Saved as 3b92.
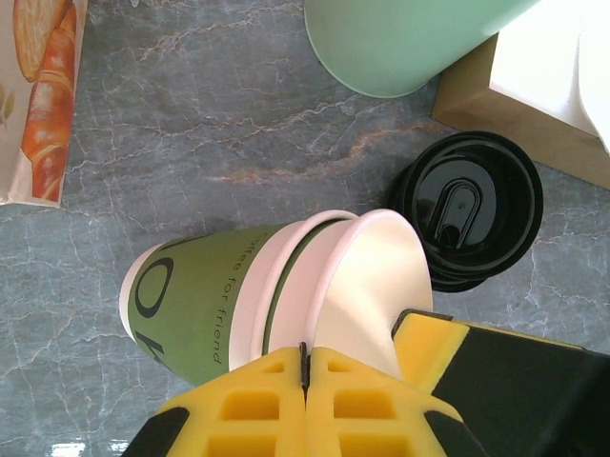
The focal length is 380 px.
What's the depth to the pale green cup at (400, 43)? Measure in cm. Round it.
19

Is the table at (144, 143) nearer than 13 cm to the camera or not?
No

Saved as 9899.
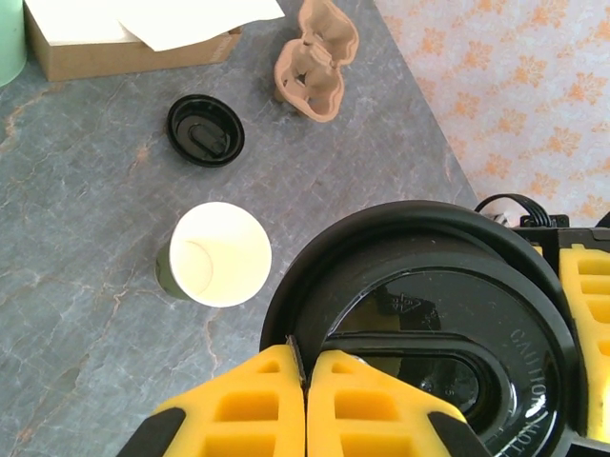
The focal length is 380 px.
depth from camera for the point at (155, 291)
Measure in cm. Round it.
38

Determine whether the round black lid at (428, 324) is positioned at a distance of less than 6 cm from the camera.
No

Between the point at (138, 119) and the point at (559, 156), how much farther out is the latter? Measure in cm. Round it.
28

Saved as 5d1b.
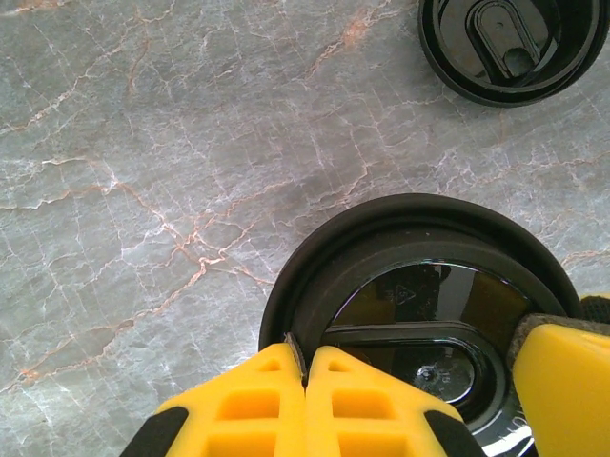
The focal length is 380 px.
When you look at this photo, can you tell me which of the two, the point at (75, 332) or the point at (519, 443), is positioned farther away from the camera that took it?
point at (75, 332)

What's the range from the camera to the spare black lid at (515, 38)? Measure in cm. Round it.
20

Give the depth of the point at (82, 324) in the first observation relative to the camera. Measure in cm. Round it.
21

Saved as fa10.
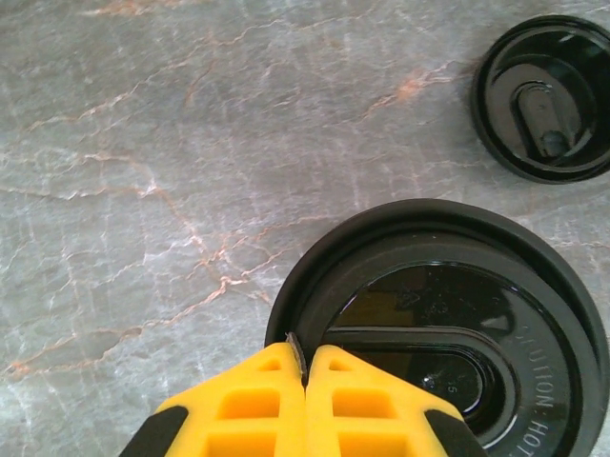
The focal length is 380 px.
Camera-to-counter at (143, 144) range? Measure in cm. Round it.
21

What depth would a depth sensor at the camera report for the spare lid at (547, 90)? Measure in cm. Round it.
21

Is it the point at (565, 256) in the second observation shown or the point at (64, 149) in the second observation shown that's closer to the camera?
point at (565, 256) in the second observation shown

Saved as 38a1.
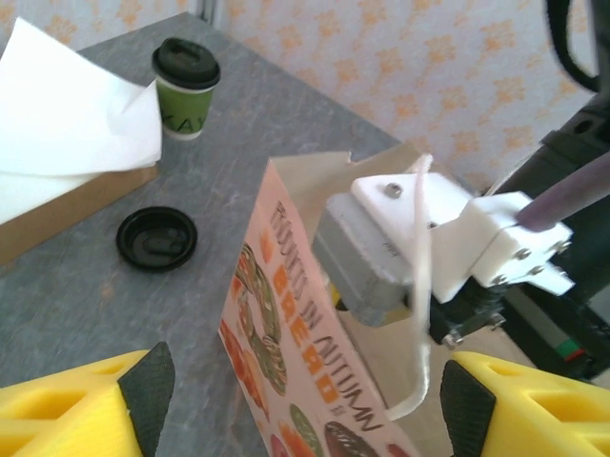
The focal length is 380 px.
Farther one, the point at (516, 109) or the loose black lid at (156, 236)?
point at (516, 109)

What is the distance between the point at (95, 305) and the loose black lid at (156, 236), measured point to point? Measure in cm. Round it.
10

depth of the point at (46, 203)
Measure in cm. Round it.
38

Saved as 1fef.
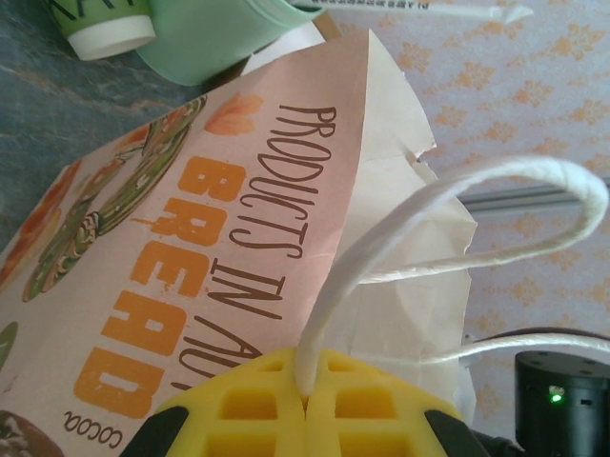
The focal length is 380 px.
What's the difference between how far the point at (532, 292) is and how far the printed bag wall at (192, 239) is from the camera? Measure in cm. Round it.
60

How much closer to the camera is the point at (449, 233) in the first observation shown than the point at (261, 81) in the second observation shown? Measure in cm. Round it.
28

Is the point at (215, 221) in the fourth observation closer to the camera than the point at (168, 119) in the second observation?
Yes

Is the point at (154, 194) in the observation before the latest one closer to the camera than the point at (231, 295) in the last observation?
No

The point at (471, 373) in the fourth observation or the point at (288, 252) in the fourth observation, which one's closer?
point at (471, 373) in the fourth observation

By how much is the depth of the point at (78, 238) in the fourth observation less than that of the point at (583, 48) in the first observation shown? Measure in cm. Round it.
4

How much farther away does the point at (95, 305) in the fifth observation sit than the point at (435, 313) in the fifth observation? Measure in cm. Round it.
29

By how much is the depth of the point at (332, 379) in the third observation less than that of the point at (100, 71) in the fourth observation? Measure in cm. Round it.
13

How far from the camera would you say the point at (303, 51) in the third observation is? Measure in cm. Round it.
20

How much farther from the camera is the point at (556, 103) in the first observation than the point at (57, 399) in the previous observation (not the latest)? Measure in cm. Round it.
16

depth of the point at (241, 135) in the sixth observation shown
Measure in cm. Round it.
13

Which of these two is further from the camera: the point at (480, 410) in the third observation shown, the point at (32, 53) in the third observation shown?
point at (32, 53) in the third observation shown

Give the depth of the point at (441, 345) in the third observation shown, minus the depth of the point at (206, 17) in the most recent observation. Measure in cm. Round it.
-18

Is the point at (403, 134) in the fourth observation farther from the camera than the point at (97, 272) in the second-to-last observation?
No

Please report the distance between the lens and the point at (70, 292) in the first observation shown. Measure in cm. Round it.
21

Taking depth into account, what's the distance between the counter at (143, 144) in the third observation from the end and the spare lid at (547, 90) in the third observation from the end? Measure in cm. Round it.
23

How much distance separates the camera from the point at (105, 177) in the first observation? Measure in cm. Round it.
22

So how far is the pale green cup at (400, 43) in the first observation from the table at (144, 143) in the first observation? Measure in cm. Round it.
15

